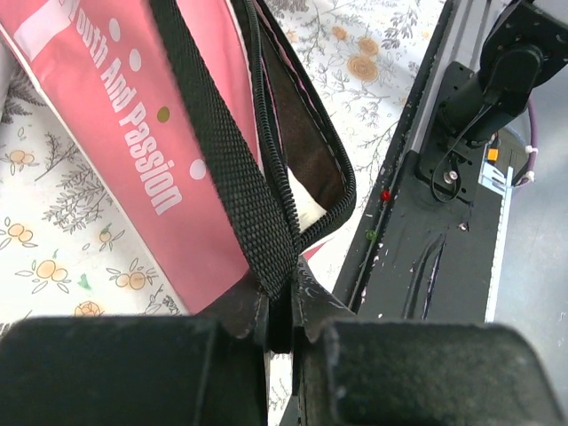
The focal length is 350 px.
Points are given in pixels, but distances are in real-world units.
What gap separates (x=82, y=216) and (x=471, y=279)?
0.34m

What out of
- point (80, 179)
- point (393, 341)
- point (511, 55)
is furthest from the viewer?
point (511, 55)

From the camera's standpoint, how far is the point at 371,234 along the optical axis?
12.94 inches

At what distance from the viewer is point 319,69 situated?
0.39 m

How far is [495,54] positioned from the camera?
30.5 centimetres

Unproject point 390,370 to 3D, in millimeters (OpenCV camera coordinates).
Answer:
(10, 15, 33)

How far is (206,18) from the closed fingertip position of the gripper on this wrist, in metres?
0.12

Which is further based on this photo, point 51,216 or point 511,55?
point 511,55

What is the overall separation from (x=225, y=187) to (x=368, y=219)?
24.5 centimetres

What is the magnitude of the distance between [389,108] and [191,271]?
32.4cm

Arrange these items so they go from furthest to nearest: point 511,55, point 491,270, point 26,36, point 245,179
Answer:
point 491,270 > point 511,55 > point 26,36 > point 245,179

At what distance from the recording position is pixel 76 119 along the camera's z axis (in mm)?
204

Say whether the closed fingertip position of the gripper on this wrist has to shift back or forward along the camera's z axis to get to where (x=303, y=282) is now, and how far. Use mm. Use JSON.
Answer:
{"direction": "back", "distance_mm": 43}

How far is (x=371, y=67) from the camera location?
411 mm

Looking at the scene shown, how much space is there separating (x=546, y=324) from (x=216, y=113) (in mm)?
385

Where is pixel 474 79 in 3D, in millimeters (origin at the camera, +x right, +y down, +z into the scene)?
(198, -143, 359)

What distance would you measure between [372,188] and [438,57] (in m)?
0.24

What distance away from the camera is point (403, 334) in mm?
33

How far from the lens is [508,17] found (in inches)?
11.10

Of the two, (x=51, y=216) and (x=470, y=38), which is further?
(x=470, y=38)

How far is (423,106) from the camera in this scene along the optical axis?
0.41 m

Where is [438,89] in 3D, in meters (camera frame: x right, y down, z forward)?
(0.189, -0.157, 0.424)

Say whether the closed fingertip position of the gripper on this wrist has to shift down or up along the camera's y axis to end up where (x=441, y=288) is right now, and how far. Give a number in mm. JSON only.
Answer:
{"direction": "down", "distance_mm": 48}

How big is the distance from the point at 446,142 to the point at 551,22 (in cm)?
13.7

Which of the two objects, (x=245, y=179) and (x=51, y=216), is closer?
(x=245, y=179)

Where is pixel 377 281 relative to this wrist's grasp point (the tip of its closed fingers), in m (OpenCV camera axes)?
(0.083, 0.039, 0.156)

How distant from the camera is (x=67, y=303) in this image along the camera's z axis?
235 millimetres
